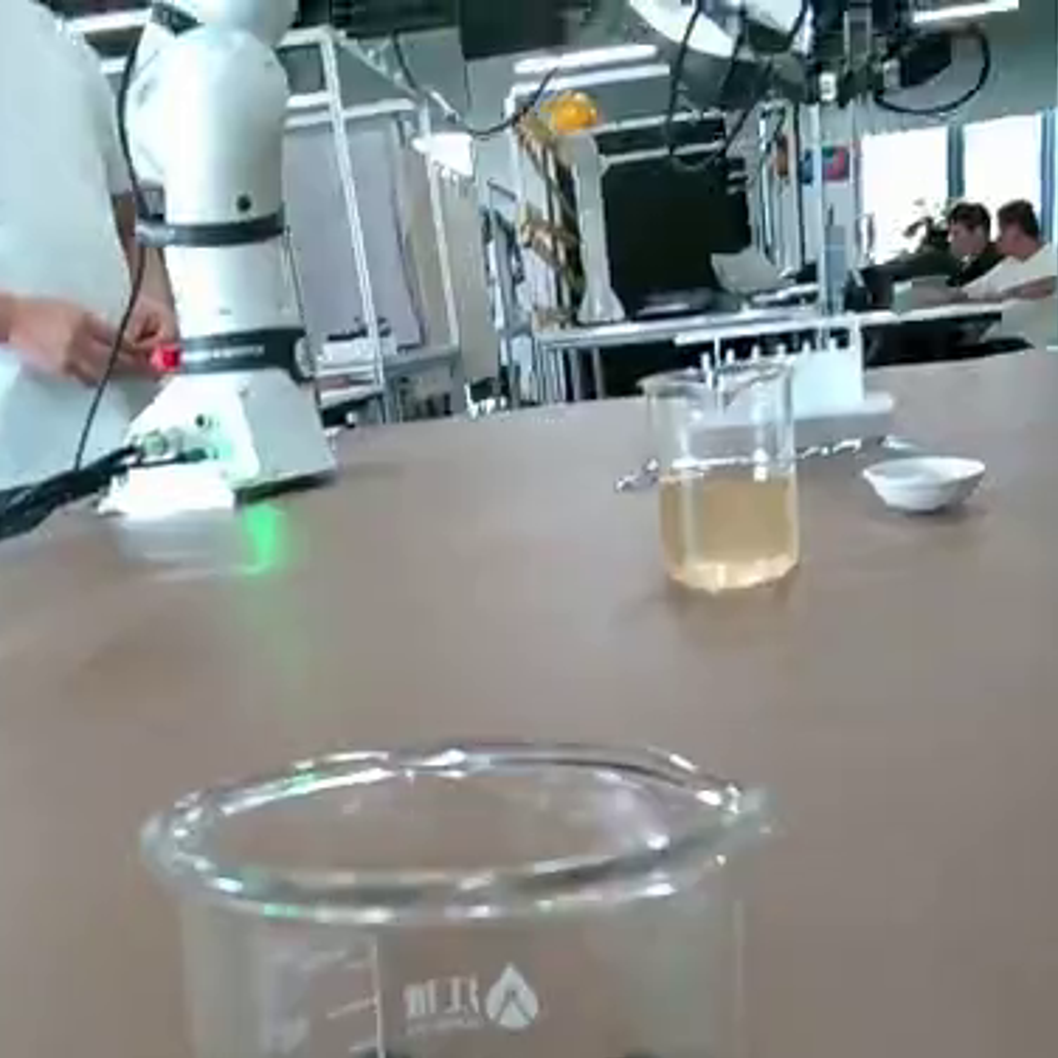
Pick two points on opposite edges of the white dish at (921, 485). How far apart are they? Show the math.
Real span ≈ 6.0 cm
Edge pixels: (870, 485), (977, 485)
Span in pixels = 977 − 870 = 107 px
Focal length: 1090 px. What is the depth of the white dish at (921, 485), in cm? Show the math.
Distance from the camera = focal length × real span / span in pixels = 1090 × 6.0 / 107 = 61.1 cm
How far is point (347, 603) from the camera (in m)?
0.594
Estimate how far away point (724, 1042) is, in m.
0.117
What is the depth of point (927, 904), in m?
0.249
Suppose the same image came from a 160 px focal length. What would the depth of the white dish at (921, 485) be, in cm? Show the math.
Distance from the camera = focal length × real span / span in pixels = 160 × 6.0 / 107 = 9.0 cm
